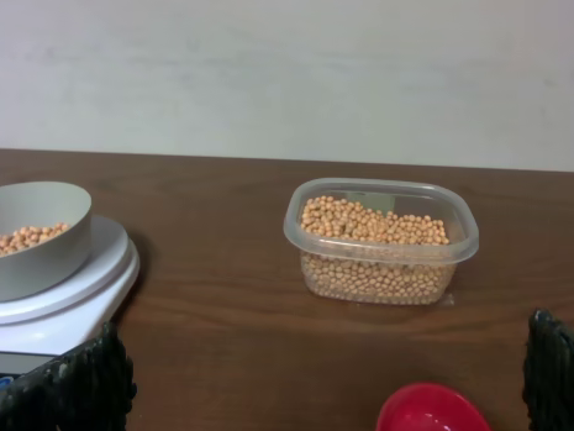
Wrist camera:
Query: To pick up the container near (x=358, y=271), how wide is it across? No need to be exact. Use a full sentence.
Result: The real width of the container near (x=358, y=271) is roughly 6 inches.
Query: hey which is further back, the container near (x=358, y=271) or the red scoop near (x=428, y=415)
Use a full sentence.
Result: Comparing how far the container near (x=358, y=271) and the red scoop near (x=428, y=415) are from the camera, the farther is the container.
